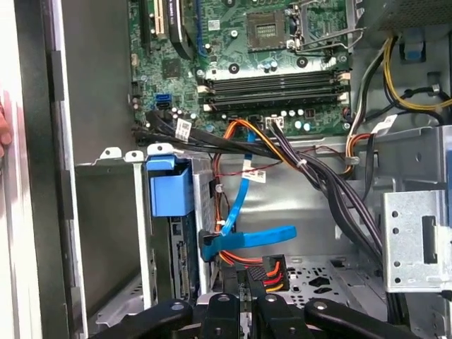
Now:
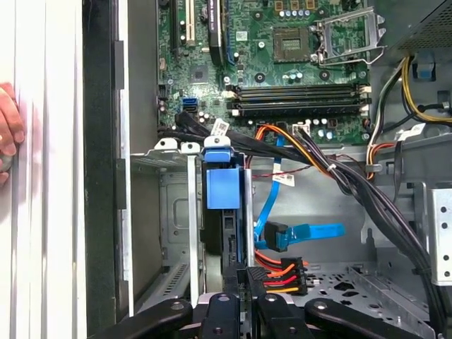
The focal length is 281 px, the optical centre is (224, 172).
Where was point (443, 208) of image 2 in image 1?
[394, 213]
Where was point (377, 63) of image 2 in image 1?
[360, 46]
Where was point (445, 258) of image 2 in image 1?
[396, 264]
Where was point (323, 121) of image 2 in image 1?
[300, 112]
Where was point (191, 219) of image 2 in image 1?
[139, 226]
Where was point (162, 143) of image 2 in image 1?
[107, 152]
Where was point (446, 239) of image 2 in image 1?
[397, 244]
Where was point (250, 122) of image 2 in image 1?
[223, 116]
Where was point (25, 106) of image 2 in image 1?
[9, 108]
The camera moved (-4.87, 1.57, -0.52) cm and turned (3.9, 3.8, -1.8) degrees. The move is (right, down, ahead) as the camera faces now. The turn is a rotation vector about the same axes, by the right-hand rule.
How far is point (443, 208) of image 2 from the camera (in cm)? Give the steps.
Same point in image 1: (394, 213)
Lens distortion: small
Corrected for the turn = (394, 213) rotated by (-3.9, -3.8, 1.8) degrees = (370, 236)
Shift in x = 370 − 443 = -73 px
Pixels from centre = 370 − 224 = 146 px
Depth = (focal length × move right − pixels from centre × move ahead) ÷ shift = (281 × (-4.87) − 146 × (-0.52)) ÷ (-73) = (-1368.47 − (-75.92)) ÷ (-73) = -1292.55 ÷ (-73) = 17.7 cm
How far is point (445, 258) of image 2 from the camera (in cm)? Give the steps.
Same point in image 1: (396, 264)
Lens distortion: small
Corrected for the turn = (396, 264) rotated by (-3.9, -3.8, 1.8) degrees = (372, 287)
Shift in x = 372 − 445 = -73 px
Pixels from centre = 372 − 224 = 148 px
Depth = (focal length × move right − pixels from centre × move ahead) ÷ shift = (281 × (-4.87) − 148 × (-0.52)) ÷ (-73) = (-1368.47 − (-76.96)) ÷ (-73) = -1291.51 ÷ (-73) = 17.7 cm
